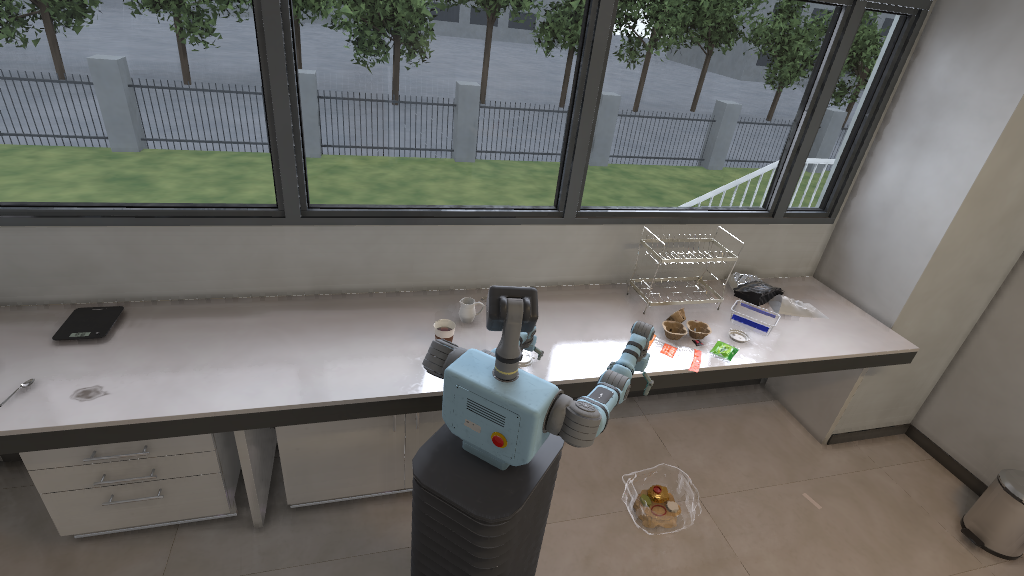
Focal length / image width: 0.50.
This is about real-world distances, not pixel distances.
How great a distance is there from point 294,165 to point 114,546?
1715mm

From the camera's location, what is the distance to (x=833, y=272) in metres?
3.018

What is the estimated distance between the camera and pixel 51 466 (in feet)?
6.133

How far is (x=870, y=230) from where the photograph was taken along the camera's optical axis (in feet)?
9.150

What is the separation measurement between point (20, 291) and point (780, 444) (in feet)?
12.344

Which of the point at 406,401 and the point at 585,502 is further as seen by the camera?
the point at 585,502

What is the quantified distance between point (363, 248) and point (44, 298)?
1254 millimetres

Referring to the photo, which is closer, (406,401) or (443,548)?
(443,548)

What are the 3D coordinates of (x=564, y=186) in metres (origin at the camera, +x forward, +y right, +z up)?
(2.448, 0.246, 0.476)

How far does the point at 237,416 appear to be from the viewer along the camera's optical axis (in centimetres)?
174.8

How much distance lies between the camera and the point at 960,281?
2.645 metres

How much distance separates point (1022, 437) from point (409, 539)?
3.117 m

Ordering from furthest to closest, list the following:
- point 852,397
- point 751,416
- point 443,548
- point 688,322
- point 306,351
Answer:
point 751,416 → point 852,397 → point 688,322 → point 306,351 → point 443,548

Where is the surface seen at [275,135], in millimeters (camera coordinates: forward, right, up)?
(2021, -915, 590)

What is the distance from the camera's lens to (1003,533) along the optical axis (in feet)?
8.188

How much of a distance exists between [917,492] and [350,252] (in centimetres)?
324.3

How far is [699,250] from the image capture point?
9.297 feet

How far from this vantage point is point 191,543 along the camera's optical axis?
217.2 centimetres

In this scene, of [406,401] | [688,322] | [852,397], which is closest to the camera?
[406,401]

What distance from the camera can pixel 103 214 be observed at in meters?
2.008

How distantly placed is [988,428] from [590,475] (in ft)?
7.180

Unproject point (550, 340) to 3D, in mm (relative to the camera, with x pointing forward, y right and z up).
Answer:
(2277, 168, -229)

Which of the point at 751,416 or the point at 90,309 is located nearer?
the point at 90,309
